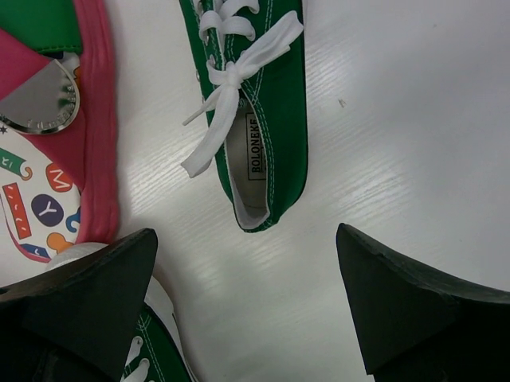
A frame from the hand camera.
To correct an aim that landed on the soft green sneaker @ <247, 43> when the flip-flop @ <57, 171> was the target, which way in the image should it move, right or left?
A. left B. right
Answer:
A
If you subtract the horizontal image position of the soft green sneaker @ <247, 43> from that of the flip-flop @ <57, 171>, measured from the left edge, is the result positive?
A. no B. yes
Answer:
A
